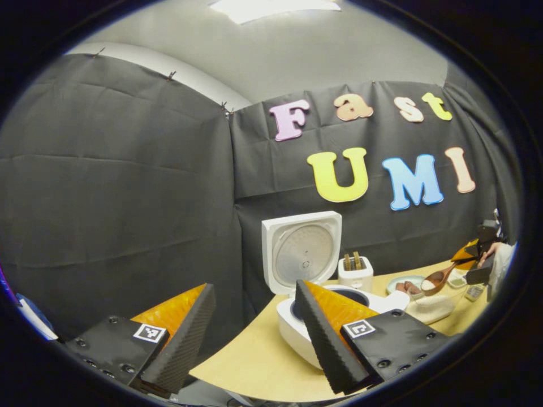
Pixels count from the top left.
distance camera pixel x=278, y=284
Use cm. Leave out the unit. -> 48.9
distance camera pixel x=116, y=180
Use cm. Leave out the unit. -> 51.3
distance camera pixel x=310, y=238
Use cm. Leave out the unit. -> 51.7
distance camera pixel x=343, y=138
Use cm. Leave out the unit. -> 100.6
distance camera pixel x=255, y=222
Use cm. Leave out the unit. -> 119.7
